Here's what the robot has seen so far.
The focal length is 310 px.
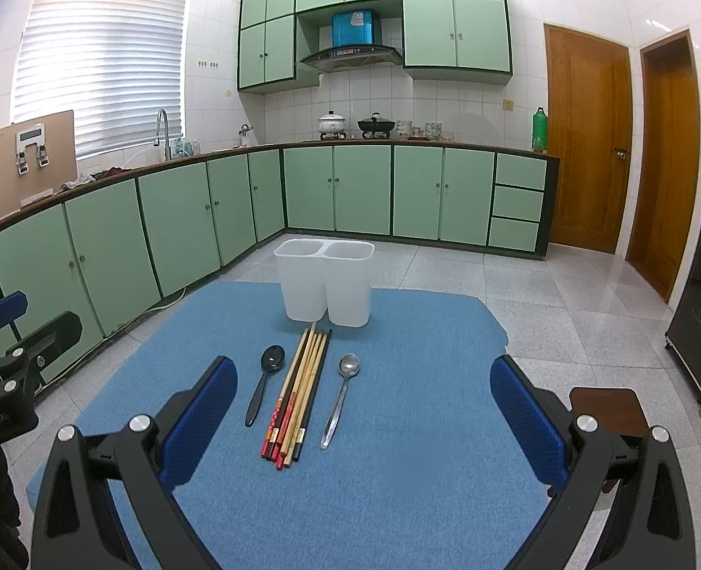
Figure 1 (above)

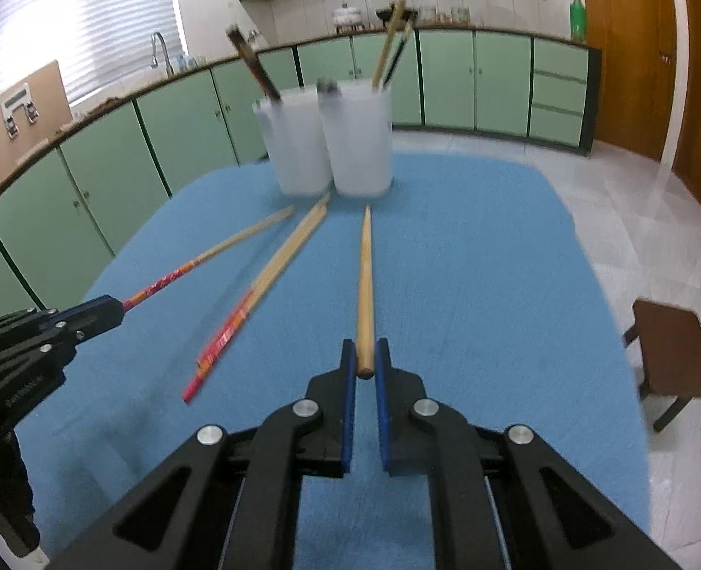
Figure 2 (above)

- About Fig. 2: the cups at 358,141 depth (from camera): 29 cm.
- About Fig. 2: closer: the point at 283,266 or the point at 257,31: The point at 283,266.
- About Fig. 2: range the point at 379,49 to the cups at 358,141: 193 cm.
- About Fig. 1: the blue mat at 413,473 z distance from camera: 26 cm.
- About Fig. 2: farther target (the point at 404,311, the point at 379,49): The point at 379,49.
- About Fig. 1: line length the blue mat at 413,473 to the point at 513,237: 210 cm.
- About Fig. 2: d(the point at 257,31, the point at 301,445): 289 cm.
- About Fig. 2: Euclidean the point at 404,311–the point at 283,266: 12 cm.
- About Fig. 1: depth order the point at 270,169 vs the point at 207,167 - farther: The point at 270,169.
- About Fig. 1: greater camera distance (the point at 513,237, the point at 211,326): The point at 513,237.
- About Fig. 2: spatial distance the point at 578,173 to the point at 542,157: 26 cm.
